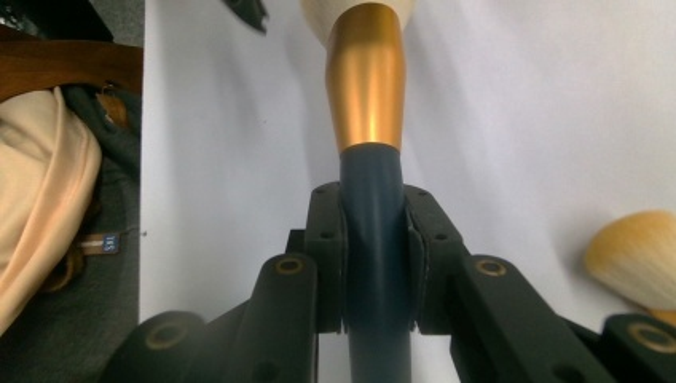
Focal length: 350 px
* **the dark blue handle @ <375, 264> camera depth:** 0.073 m
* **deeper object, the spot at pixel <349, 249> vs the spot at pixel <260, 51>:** the spot at pixel <260, 51>
